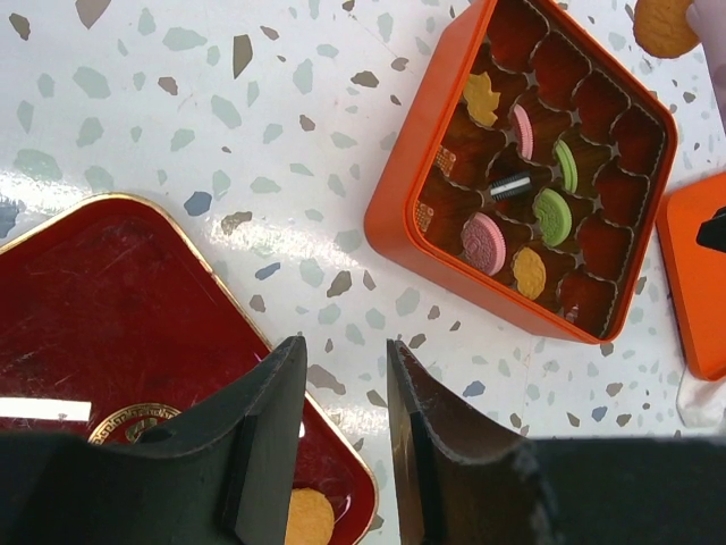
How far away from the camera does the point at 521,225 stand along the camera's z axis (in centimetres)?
27.8

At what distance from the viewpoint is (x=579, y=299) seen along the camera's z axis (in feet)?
1.027

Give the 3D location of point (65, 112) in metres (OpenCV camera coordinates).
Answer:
(-0.154, -0.082, 0.220)

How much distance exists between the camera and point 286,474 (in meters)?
0.109

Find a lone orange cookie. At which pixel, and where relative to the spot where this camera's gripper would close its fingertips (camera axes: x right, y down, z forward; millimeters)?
(307, 517), offset (-28, 117, 110)

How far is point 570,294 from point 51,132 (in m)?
0.326

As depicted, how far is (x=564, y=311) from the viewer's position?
0.313 metres

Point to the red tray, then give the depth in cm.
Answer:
[103,308], 22.4 cm

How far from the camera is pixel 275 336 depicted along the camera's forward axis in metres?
0.262

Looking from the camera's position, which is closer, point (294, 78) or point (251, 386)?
point (251, 386)

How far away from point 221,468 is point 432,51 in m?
0.314

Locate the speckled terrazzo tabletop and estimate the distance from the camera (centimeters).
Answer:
(228, 136), 25.2 centimeters

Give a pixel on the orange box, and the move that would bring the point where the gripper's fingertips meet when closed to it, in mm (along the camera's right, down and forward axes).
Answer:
(397,217), offset (23, -56, 95)

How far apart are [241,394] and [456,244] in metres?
0.195

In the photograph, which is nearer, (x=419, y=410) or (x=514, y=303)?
(x=419, y=410)

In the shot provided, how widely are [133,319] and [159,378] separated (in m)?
0.034

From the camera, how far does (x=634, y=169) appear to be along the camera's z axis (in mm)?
330

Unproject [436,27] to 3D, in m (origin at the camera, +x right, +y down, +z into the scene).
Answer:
(0.046, -0.175, 0.309)

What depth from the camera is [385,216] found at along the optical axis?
0.846 feet

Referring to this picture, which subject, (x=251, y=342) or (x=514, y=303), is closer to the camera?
(x=251, y=342)

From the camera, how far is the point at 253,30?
0.258 m
